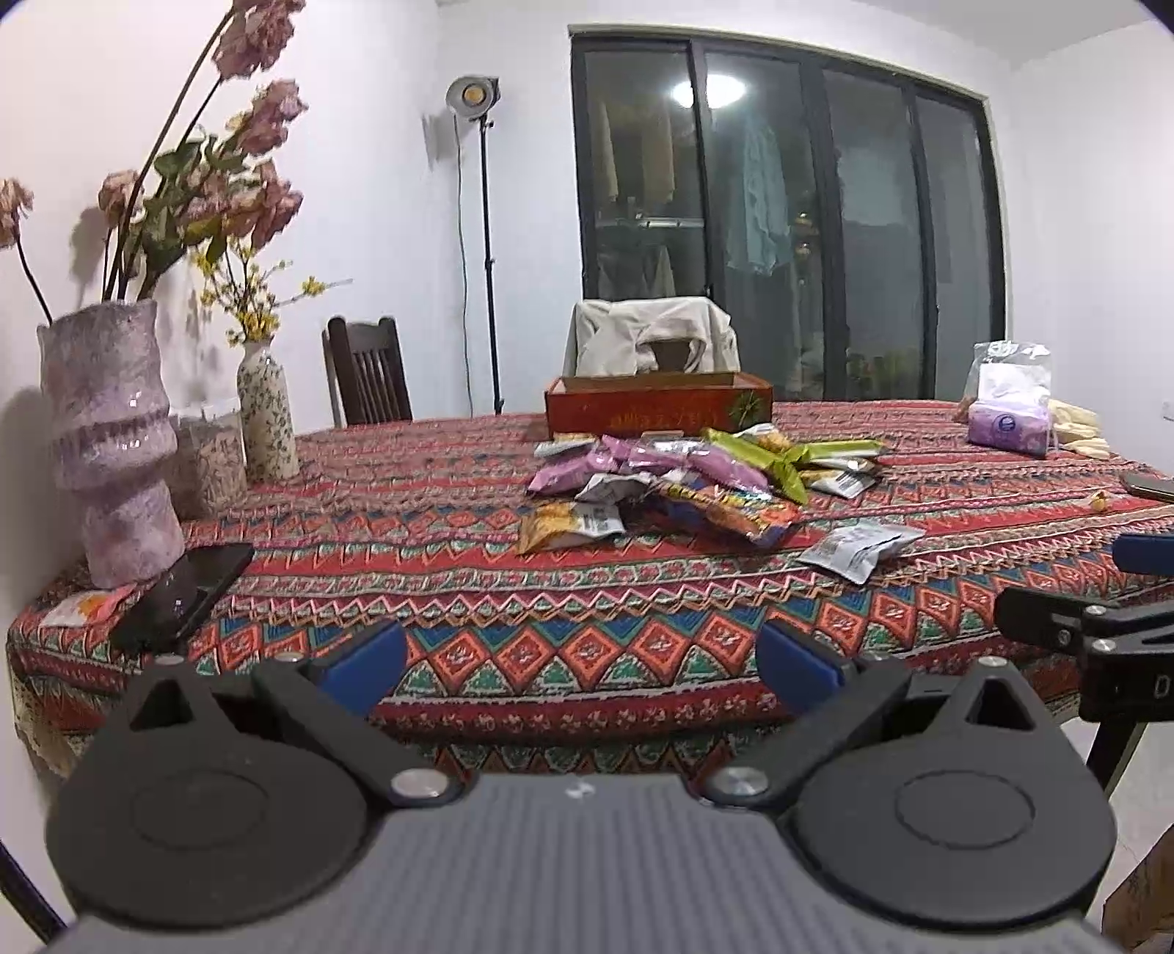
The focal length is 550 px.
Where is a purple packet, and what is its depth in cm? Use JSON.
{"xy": [564, 475], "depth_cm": 52.1}
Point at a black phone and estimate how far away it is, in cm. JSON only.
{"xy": [161, 624], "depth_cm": 28.3}
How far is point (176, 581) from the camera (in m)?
0.344
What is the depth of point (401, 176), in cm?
148.5
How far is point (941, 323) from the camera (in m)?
2.323
